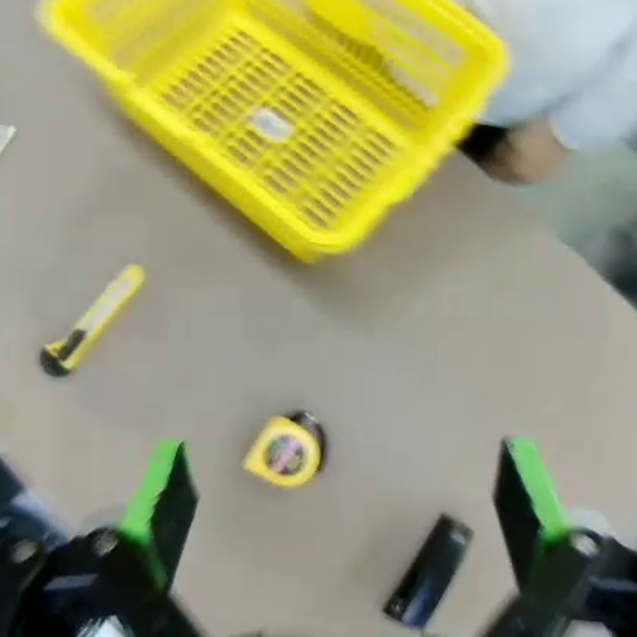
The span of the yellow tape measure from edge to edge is 65 millimeters.
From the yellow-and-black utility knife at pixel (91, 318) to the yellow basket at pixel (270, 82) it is 327 millimeters.
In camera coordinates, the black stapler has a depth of 471 millimeters.
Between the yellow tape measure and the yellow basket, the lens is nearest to the yellow tape measure.
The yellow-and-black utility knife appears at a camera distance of 524 millimeters.
